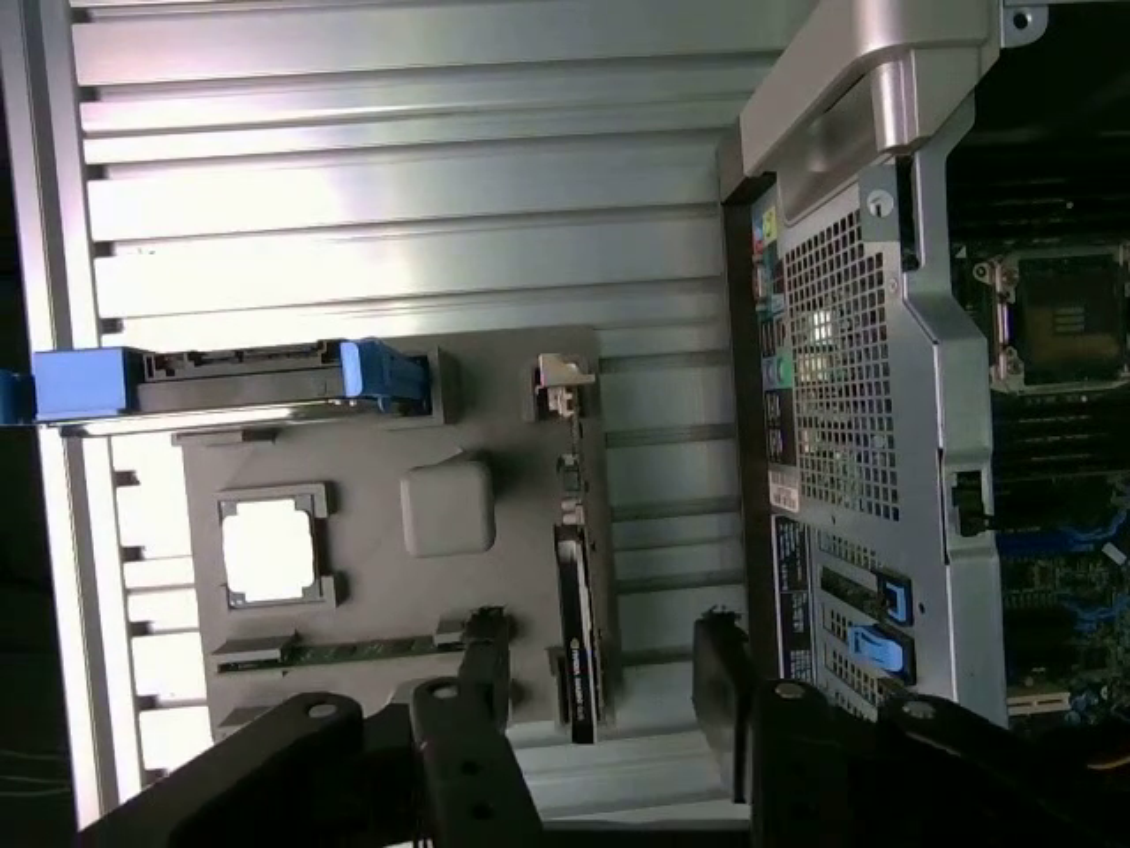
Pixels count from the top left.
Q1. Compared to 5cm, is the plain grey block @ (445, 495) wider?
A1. No

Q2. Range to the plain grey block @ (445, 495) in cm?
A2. ~22.4cm

